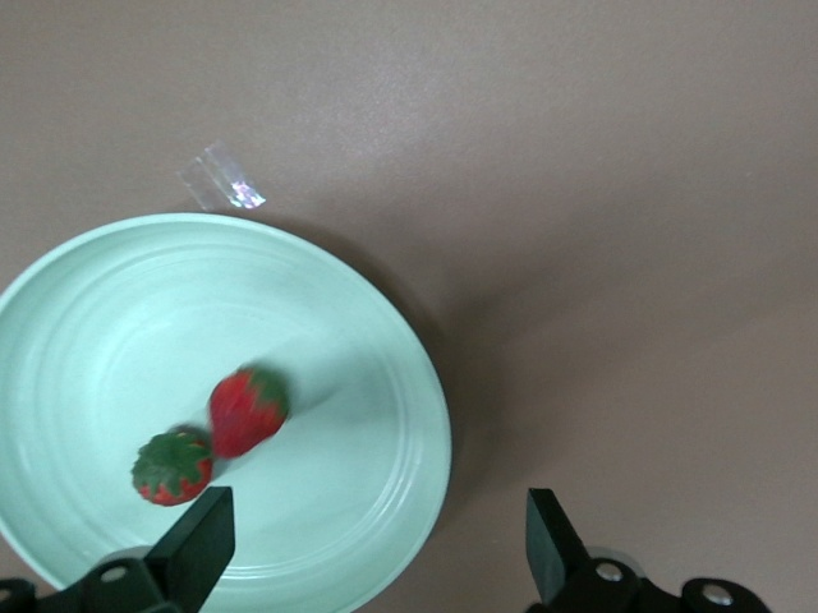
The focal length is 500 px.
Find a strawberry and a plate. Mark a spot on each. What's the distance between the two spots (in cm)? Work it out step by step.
Strawberry: at (248, 401), depth ≈ 20.9 cm
Plate: at (125, 322), depth ≈ 21.0 cm
Offset in the image plane ≈ 6.3 cm
Depth offset = 21.0 − 20.9 = 0.1 cm
Straight-line distance = √(offset in the image plane² + depth offset²) = √(6.3² + 0.1²) = 6.3 cm
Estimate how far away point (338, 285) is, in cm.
20.1
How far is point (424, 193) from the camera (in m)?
0.207
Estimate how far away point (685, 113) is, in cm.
20.1
